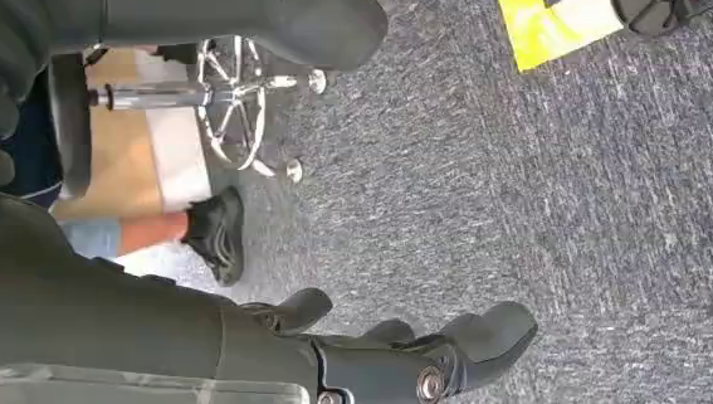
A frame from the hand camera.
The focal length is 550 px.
(1) Depth ordering question: the spot at <160, 174> in front of the spot at <323, 171> relative to the camera?
(1) No (2) Yes
Solution: 1
(2) In terms of distance from the camera, by what margin does the spot at <330, 162> exceed the spot at <618, 155>?
(1) 22.3cm (2) 98.6cm (3) 46.9cm (4) 207.4cm
Solution: 3
(3) Out of the spot at <692, 204> and the spot at <618, 366>, which is closer in?
(1) the spot at <618, 366> (2) the spot at <692, 204>
Solution: 2
(4) Could you work out the distance between the spot at <692, 204> and the spot at <477, 118>?
(1) 55.0cm (2) 30.3cm
Solution: 2
(5) How far back from the lens is the spot at <477, 118>?
(1) 35.1cm (2) 16.2cm (3) 75.7cm
Solution: 3
